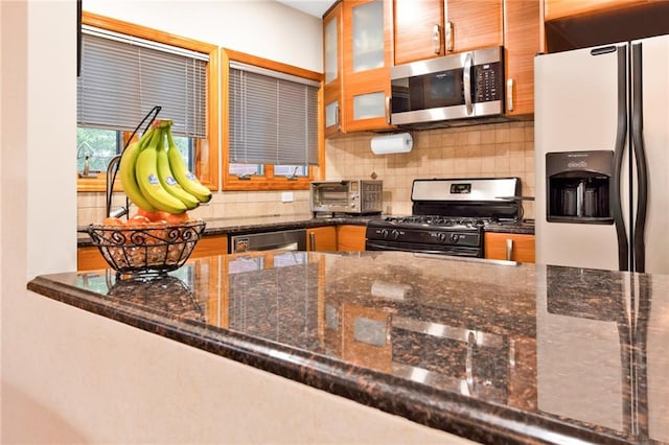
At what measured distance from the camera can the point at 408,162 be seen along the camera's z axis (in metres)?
3.98

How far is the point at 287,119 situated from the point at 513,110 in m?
1.80

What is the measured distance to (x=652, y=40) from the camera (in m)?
2.20

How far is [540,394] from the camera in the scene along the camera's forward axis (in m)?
0.43

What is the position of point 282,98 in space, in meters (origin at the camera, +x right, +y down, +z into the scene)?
(-0.41, -0.98, 4.12)

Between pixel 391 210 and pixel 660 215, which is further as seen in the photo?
pixel 391 210

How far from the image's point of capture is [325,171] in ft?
14.6

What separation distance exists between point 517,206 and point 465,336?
9.82ft

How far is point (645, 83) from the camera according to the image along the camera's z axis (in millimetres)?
2203

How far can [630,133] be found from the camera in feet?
7.31

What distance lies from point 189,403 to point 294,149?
358cm

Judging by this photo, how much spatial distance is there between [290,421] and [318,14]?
13.6 feet

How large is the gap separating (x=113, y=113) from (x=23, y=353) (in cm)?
215

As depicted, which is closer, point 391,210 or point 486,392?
point 486,392

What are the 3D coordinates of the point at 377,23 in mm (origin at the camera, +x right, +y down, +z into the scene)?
(315, -1447, 3793)

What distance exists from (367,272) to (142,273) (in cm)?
47

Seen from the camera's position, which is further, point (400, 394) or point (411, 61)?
point (411, 61)

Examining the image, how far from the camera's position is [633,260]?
7.28 feet

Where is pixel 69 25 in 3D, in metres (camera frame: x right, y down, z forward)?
(-0.64, -0.47, 1.25)

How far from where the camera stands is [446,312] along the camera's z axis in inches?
29.4

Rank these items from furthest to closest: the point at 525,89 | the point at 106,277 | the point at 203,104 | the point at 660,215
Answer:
the point at 203,104 → the point at 525,89 → the point at 660,215 → the point at 106,277

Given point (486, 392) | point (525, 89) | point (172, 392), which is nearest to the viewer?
point (486, 392)

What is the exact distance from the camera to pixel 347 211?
3.78m
